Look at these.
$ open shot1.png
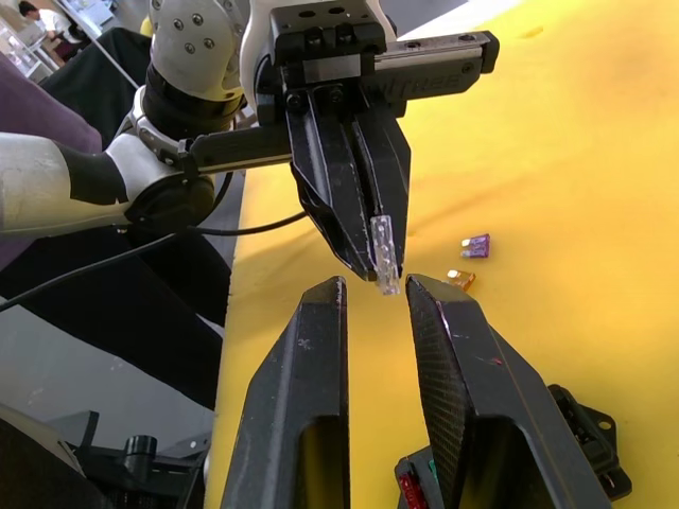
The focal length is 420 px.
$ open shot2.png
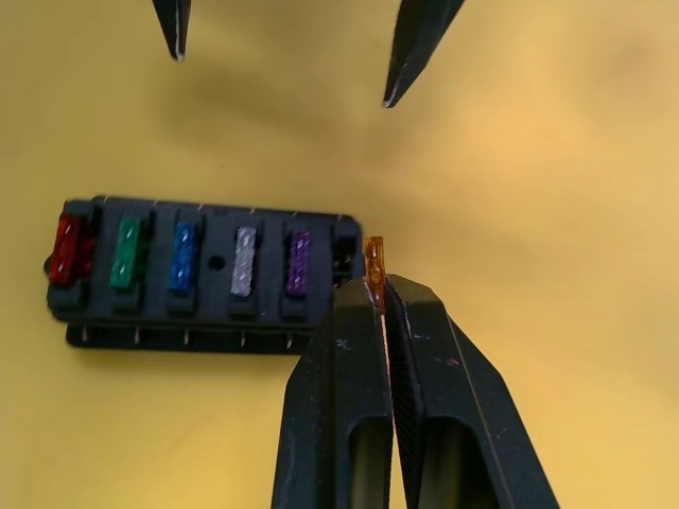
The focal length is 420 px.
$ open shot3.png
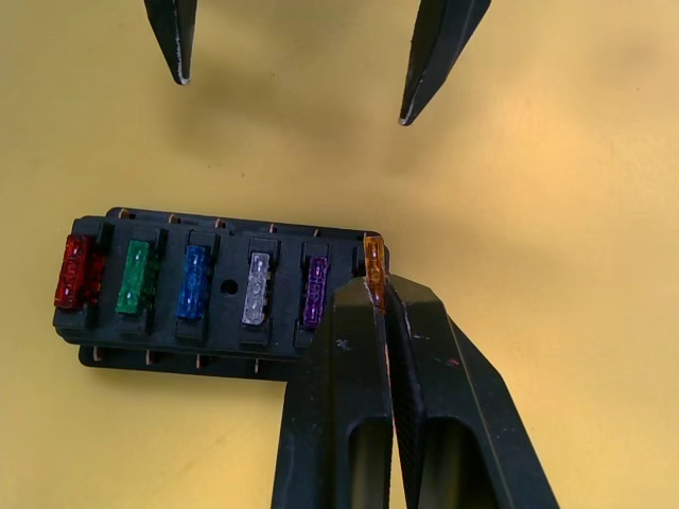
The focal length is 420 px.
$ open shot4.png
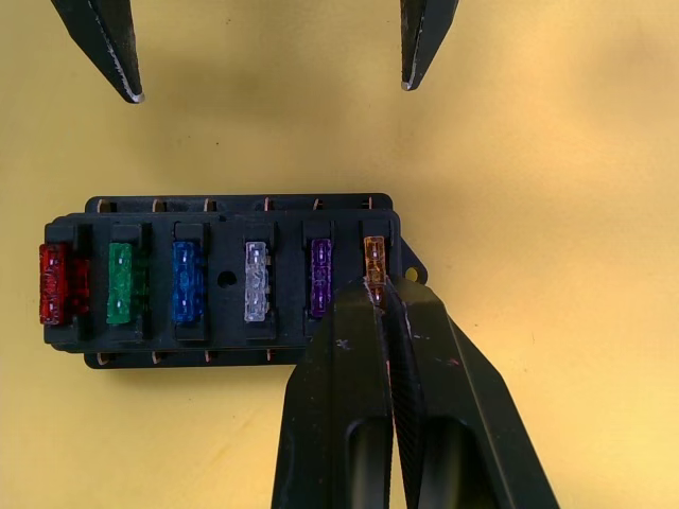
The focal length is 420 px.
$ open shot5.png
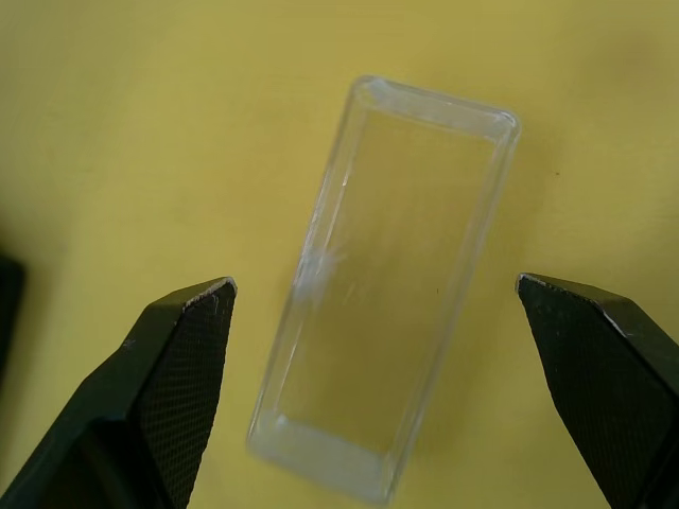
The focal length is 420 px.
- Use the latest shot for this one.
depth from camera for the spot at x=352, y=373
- 106 millimeters.
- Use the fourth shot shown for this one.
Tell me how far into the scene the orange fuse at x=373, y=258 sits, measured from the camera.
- 106 millimeters.
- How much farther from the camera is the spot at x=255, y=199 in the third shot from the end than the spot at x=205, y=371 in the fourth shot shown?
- 22 millimeters.
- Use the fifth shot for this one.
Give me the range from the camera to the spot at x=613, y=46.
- 91 millimeters.
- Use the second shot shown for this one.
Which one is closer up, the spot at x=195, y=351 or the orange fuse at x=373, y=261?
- The orange fuse at x=373, y=261.
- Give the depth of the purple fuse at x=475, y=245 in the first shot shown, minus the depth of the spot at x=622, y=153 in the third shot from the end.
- 119 millimeters.
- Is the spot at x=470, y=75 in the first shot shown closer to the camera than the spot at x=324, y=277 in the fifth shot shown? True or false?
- False.
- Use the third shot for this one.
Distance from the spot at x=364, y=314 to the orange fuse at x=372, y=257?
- 30 millimeters.
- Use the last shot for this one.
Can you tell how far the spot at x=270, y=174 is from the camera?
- 110 millimeters.
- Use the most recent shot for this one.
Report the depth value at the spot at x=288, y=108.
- 108 millimeters.
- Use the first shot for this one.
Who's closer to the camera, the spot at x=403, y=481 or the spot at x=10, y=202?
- The spot at x=403, y=481.
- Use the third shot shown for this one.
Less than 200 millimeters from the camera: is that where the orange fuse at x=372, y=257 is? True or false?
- True.
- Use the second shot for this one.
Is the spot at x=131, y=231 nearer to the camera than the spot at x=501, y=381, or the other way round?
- The spot at x=501, y=381.
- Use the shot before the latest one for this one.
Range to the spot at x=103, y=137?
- 126 millimeters.
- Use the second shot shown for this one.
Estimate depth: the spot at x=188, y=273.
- 121 millimeters.
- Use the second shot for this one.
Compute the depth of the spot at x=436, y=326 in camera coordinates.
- 72 millimeters.
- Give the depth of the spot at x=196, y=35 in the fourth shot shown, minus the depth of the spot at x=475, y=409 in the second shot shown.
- 68 millimeters.
